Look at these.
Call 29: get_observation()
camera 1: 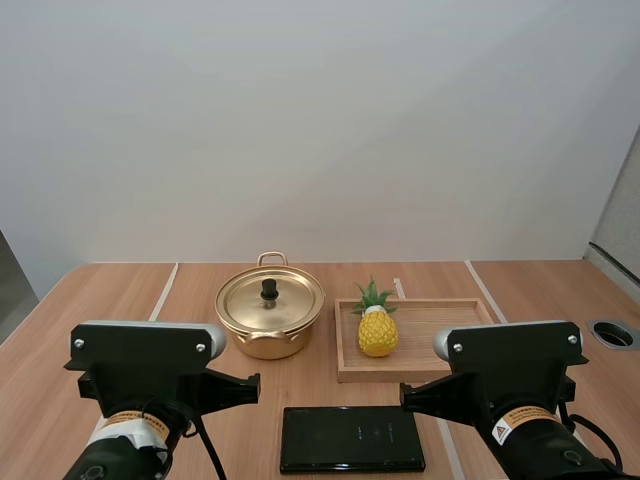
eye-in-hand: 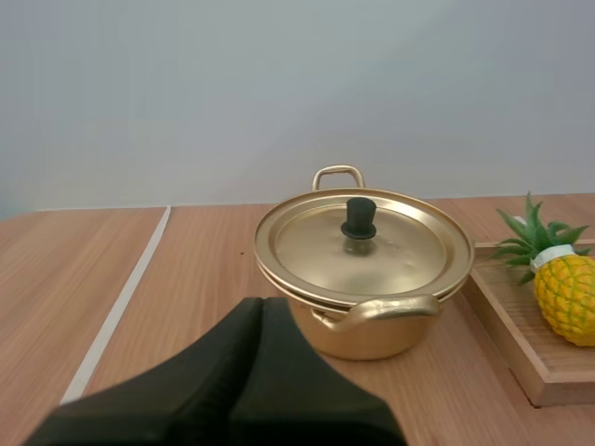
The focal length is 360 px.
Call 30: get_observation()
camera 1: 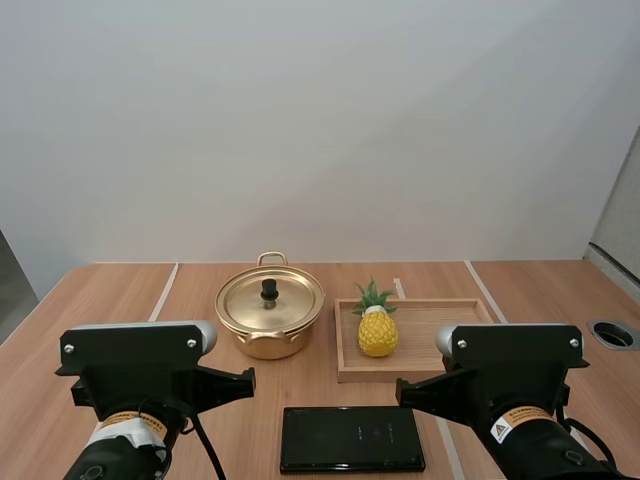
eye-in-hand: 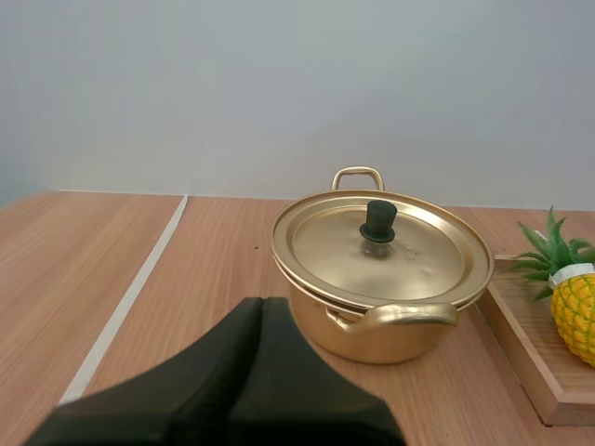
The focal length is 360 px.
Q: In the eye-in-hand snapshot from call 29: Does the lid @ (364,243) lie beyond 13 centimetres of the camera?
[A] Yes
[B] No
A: [A] Yes
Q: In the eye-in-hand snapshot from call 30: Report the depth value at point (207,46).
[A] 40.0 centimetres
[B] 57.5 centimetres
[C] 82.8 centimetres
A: [A] 40.0 centimetres
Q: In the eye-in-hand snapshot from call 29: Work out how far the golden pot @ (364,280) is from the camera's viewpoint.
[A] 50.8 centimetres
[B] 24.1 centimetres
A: [B] 24.1 centimetres
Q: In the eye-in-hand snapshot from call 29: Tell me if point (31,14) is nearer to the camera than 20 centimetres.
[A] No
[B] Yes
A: [A] No
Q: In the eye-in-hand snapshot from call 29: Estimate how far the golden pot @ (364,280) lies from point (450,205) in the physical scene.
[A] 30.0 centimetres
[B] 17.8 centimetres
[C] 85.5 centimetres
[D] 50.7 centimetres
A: [A] 30.0 centimetres
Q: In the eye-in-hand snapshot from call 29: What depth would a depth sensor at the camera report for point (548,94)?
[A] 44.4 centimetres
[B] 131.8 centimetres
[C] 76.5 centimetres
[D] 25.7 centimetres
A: [A] 44.4 centimetres
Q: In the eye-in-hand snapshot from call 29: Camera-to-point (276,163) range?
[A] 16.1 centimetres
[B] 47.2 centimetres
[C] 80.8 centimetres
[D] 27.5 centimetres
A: [B] 47.2 centimetres
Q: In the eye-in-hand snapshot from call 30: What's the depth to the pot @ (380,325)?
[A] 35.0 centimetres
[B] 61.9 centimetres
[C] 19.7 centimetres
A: [C] 19.7 centimetres
